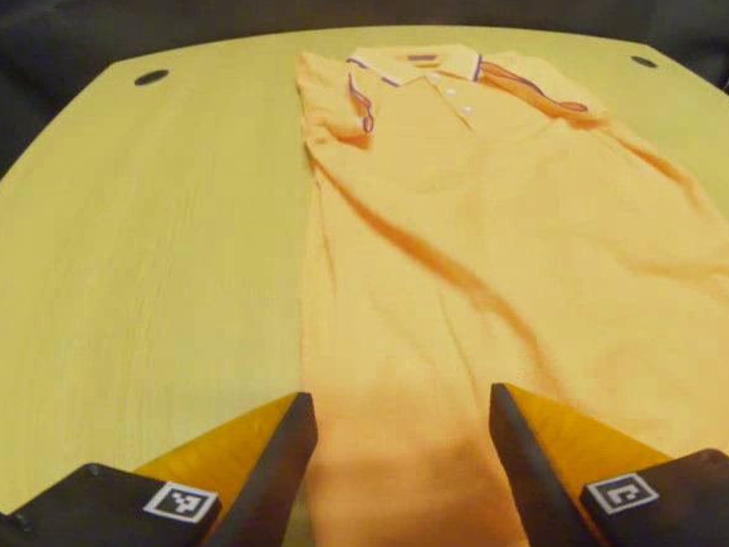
Tell me how far it is between pixel [616, 92] and the flat orange shirt at pixel [497, 258].
That's roughly 426 millimetres.

Tell which is farther away: pixel [302, 215] or pixel [635, 331].
Pixel [302, 215] lies farther out.

Check whether the distance from the camera to the flat orange shirt at pixel [497, 258] exceeds 180 millimetres. (yes/no)
Yes

Depth estimate for pixel [656, 386], please.
Depth: 178 millimetres.

I'd like the distance from the camera to pixel [500, 135].
About 348 millimetres from the camera.

Where along the depth axis is pixel [98, 133], counting from the camera?
402 millimetres from the camera.

Report the point-to-point distance between pixel [635, 331] and pixel [649, 151].
Roughly 247 millimetres in a straight line.

